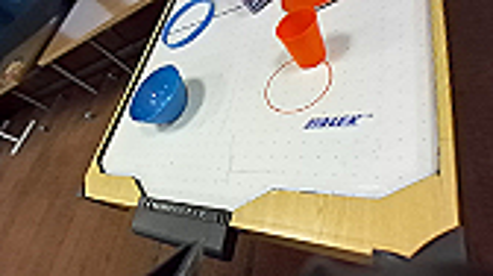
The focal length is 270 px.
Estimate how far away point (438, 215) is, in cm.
27.4
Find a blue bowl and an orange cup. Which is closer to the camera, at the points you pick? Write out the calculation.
Blue bowl: pixel (154, 104), depth ≈ 67.7 cm
Orange cup: pixel (309, 48), depth ≈ 43.8 cm
Depths: 43.8 < 67.7
Closer: orange cup
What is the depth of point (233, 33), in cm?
67.9
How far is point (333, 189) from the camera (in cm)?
35.2
